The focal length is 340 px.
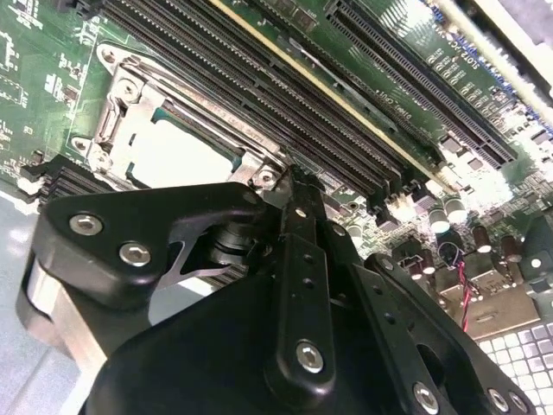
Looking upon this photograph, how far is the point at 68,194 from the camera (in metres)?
0.195

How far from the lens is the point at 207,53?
12.6cm

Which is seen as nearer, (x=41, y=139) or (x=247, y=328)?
(x=247, y=328)

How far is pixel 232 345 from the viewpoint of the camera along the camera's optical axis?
0.065 metres

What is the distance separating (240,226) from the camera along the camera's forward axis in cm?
11.0

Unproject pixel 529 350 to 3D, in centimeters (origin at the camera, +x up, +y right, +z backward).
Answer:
(-6.4, 11.2, -14.9)

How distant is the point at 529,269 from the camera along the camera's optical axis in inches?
6.32

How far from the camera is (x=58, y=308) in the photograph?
2.75 inches

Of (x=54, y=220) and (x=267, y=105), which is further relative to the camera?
(x=267, y=105)

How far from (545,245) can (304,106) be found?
0.126 m

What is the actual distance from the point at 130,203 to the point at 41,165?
0.124m

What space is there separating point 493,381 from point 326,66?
0.107 m

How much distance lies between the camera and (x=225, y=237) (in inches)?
4.31

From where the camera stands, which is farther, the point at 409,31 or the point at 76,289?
the point at 409,31

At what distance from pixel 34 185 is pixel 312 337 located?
0.172 m

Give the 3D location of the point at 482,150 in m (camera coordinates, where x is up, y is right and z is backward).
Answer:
(0.021, 0.078, -0.127)

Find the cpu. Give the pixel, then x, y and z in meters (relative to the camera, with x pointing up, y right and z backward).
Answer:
[176,154], at (0.023, -0.044, -0.155)

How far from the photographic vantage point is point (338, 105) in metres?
0.131
